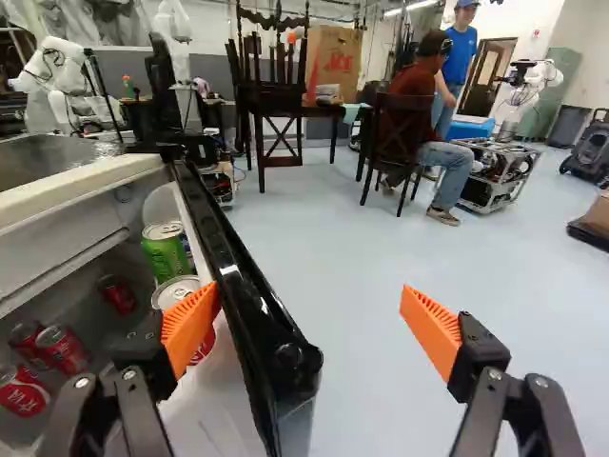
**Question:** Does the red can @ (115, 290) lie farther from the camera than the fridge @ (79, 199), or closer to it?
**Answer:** Farther

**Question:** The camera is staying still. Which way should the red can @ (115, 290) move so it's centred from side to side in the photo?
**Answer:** Right

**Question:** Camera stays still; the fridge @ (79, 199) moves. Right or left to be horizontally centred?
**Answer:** Right

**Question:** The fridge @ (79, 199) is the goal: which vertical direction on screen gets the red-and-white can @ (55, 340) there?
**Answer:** Up

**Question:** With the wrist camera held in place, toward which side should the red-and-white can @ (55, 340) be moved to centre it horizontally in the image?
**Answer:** Right

